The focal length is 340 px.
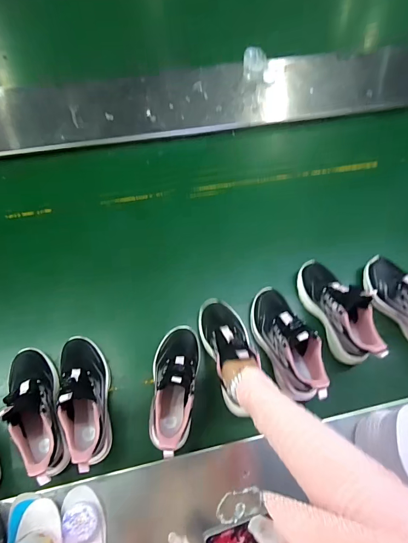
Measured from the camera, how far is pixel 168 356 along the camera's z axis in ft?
2.194

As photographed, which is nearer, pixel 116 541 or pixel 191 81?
pixel 116 541

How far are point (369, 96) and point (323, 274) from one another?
2.259 feet

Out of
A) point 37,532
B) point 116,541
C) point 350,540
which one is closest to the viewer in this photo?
point 350,540

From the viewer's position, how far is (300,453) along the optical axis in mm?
417

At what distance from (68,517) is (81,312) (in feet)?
1.445

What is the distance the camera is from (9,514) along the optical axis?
1.738ft

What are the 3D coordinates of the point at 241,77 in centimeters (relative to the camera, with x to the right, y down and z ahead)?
(10.4, -56.2, 109.4)

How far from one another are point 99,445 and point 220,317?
1.154 feet

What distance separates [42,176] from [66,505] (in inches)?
29.24

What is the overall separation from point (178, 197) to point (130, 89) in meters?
0.362

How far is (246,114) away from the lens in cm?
104.1

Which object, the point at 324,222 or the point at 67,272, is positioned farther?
the point at 324,222

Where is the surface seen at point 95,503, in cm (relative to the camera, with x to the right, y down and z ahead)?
(-19.7, 42.2, 56.3)

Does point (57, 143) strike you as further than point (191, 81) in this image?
No

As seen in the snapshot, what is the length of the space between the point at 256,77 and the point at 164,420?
0.986m

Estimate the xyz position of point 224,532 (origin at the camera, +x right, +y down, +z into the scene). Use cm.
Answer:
(3.7, 46.2, 55.7)

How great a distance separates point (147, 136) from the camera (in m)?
0.970

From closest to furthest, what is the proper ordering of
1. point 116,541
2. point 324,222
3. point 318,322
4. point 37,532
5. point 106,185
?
point 37,532 < point 116,541 < point 318,322 < point 106,185 < point 324,222

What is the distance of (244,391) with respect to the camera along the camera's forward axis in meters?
0.529

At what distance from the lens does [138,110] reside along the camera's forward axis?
99.6cm

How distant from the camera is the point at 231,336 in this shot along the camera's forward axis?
2.158 ft

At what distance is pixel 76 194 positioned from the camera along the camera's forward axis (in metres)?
0.864
